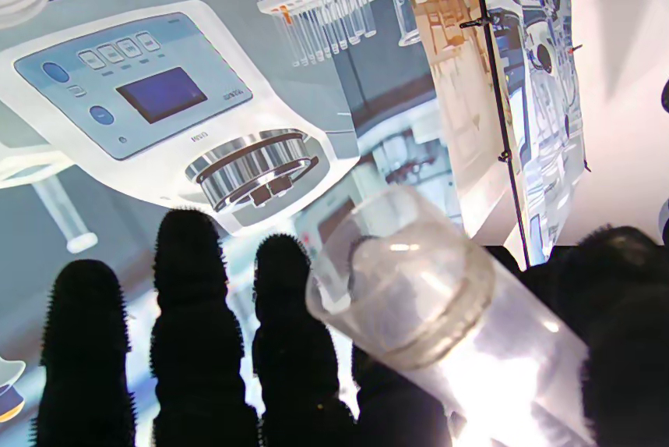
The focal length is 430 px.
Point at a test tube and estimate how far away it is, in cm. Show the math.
Location: (81, 238)
Edges: (46, 178), (85, 249)
Span in the image = sqrt((85 - 46)**2 + (249 - 178)**2) = 81 px
Physical span ~ 9.8 cm
Depth = focal length * physical span / span in the image = 430 * 9.8 / 81 = 52.0 cm
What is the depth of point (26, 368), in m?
0.496
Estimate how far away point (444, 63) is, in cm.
235.0
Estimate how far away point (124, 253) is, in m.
0.592
